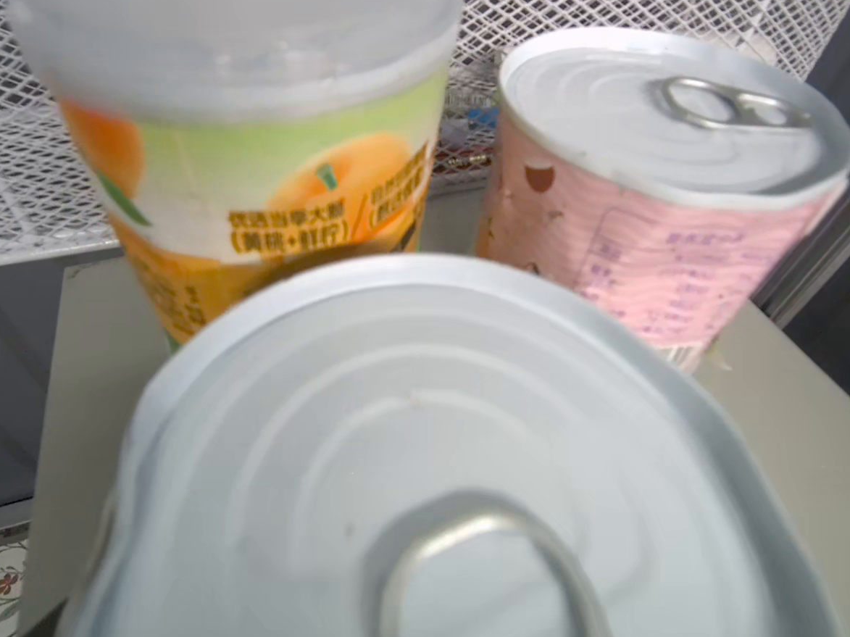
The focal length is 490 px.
**Question:** how far left-right is the pink tin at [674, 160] relative to the hand
In m, please.
**Answer:** Right by 0.059m

**Question:** Robot, how far forward along the tool axis is the pink tin from your fingertips in m?
**Answer:** Approx. 0.037m

**Question:** In the wrist camera image, does the gripper need to move up or down to point straight at the pink tin?
**Answer:** Up

